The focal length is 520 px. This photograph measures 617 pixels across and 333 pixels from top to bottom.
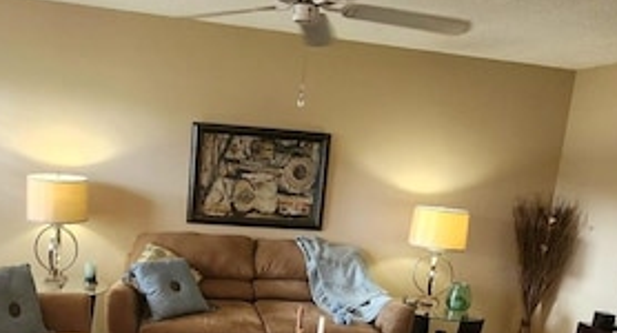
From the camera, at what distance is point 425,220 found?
3.93m

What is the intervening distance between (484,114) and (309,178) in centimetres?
151

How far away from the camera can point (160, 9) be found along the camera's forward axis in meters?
3.57

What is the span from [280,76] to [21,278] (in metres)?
2.36

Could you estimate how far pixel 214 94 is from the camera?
153 inches

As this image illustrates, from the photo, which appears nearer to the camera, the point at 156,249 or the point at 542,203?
the point at 156,249

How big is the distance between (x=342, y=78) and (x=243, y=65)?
777 mm

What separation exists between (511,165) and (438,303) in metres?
1.30

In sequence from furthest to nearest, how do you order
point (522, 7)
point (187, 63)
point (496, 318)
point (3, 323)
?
point (496, 318) > point (187, 63) > point (522, 7) > point (3, 323)

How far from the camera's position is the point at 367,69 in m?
4.26

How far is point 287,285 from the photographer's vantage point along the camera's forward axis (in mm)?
3775

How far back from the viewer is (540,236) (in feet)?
14.6

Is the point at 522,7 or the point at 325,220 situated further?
the point at 325,220

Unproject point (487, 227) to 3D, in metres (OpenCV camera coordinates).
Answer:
(1.41, 0.53, 4.60)

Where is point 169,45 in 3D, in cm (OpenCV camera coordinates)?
(-103, -85, 377)

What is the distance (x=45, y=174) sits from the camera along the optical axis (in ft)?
11.5

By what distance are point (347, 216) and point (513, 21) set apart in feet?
5.63

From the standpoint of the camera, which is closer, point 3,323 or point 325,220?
point 3,323

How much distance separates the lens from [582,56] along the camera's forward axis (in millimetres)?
4239

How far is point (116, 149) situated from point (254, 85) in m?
1.13

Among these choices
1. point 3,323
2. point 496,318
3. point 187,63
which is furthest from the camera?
point 496,318

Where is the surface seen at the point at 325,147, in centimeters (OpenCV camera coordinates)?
(8, -12, 411)

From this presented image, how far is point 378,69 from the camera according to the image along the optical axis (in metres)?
4.28
